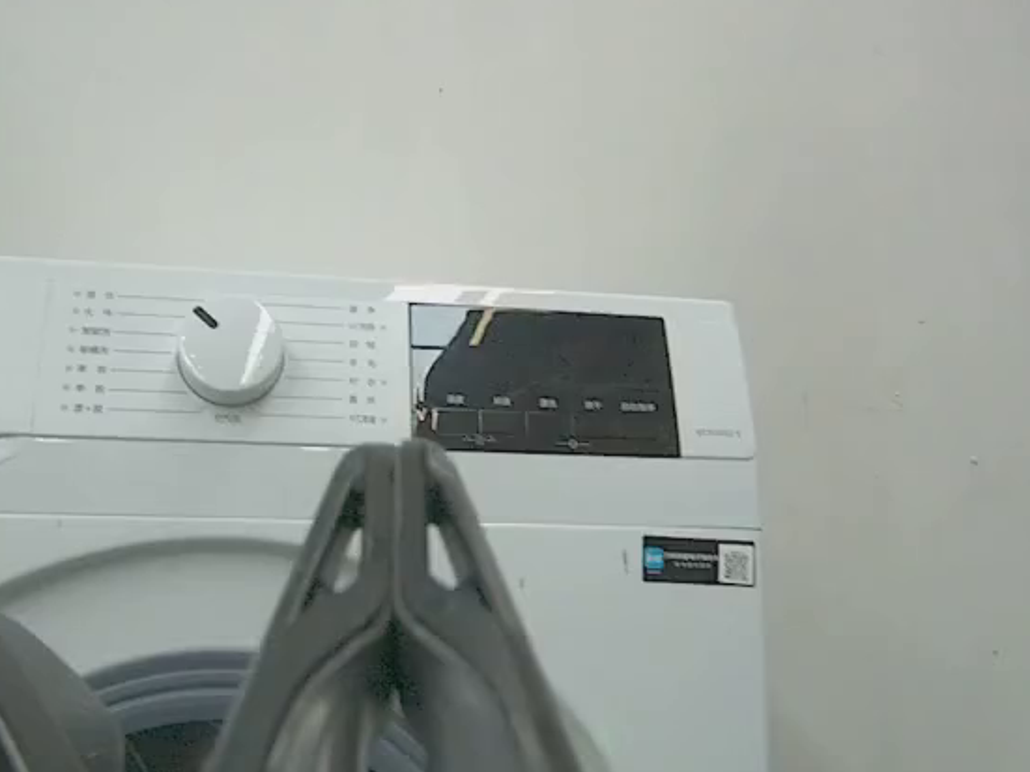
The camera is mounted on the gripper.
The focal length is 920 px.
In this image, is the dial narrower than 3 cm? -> No.
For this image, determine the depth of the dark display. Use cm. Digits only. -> 51.4
